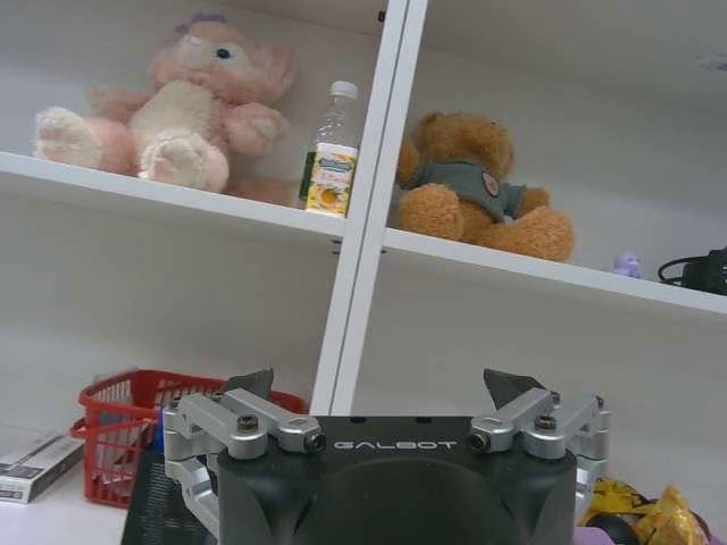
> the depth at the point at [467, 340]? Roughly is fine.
68 centimetres or so.
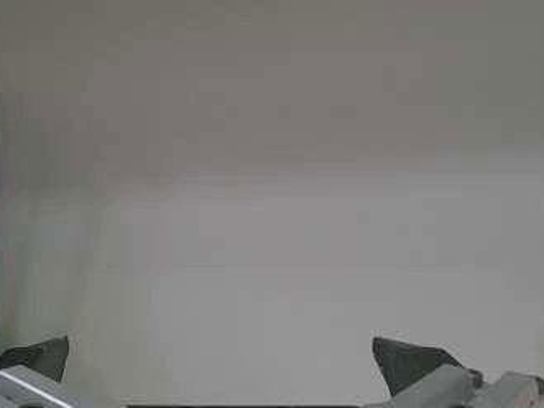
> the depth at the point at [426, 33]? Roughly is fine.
40 centimetres or so.
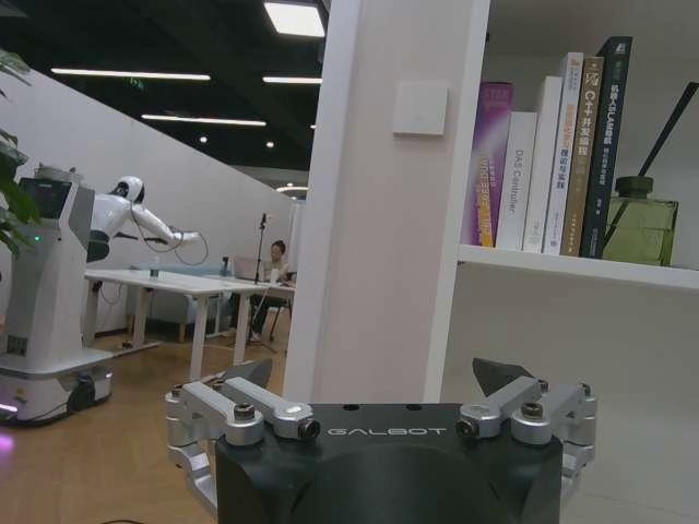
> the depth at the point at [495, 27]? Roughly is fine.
62 centimetres or so.
